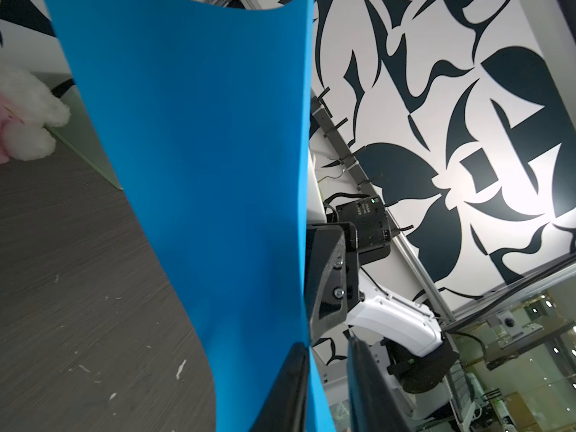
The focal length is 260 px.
Determine whether the point at (365, 115) or the point at (341, 317) is closer to the camera.
The point at (341, 317), by the look of it.
Report the point-to-point distance between the point at (341, 317) and the point at (84, 272).
I get 491 mm.
Compute the depth of the point at (521, 96) in camera coordinates.
Roughly 532 mm from the viewpoint.
Depth-wise, the point at (296, 393) or the point at (527, 157): which comes first?
The point at (296, 393), I think.
depth of the point at (63, 309)
The camera is 448 mm from the point at (63, 309).
